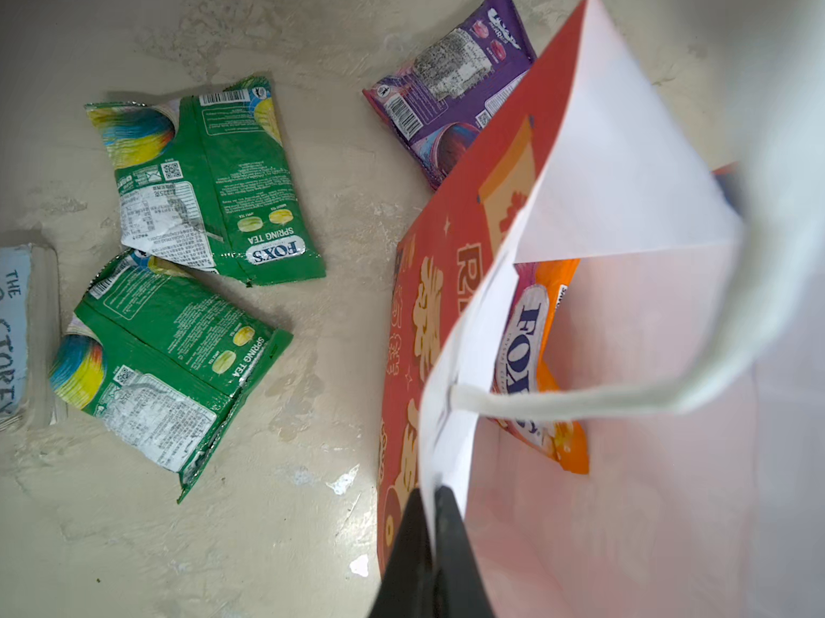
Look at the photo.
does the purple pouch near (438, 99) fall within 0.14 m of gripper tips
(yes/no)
no
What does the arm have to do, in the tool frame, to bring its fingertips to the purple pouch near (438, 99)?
right 0.010 m; up 0.095 m; forward 0.287 m
